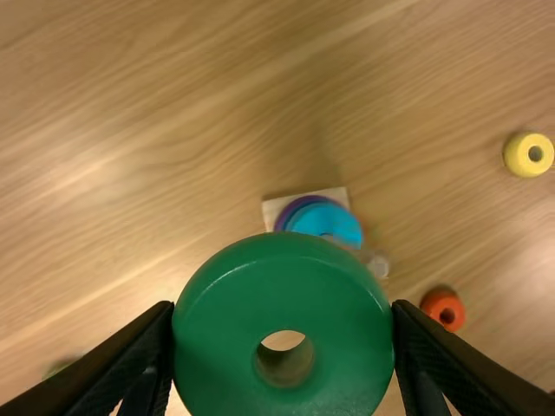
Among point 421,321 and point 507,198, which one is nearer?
point 421,321

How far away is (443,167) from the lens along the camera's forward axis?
365 mm

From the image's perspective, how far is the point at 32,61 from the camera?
31.4cm

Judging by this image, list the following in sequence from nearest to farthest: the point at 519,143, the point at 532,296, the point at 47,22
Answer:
the point at 47,22 < the point at 519,143 < the point at 532,296

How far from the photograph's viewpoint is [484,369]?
0.187 feet

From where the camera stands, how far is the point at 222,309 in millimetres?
80

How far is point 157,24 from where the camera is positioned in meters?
0.328

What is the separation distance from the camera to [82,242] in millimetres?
322

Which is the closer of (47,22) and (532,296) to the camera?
(47,22)

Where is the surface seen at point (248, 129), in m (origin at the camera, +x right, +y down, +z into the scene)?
(-0.032, -0.077, 0.340)

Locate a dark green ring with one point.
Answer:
(234, 321)

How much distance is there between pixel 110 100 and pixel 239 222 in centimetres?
17.0

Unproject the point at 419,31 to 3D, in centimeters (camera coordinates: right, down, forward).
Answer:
(14.9, -18.7, 36.0)

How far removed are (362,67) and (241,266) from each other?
0.331 m

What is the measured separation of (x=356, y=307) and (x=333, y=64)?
32.1 cm

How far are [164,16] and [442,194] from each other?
339mm

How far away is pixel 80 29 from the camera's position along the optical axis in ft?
1.046

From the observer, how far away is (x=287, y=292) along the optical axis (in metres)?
0.080
